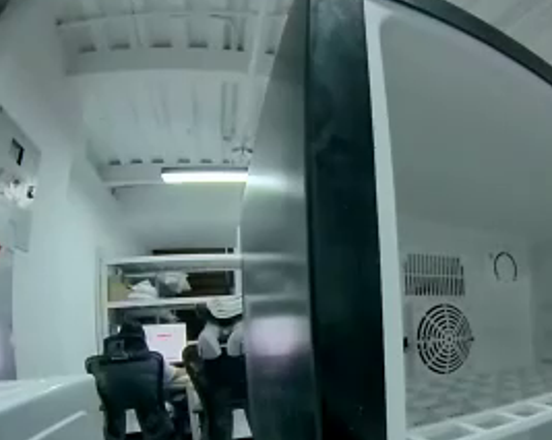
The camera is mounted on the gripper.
[request] Roughly how much farther back than the fridge wall at <344, 321> is the spot at <517, 346>? (Unit: centimeters) Leave out the unit.
[reply] 23.0
[request] Roughly how much farther back than the spot at <300, 356> is the spot at <410, 240>? (Unit: centimeters) Leave out the unit.
[reply] 23.8
[request] Roughly how much farther back than the spot at <381, 182> is the spot at <135, 162>? (Unit: centimeters) Leave out the unit.
[reply] 349.4
[request] Roughly how much farther back than the spot at <344, 139> is the spot at <145, 203>? (Unit: centimeters) Leave out the unit.
[reply] 387.7
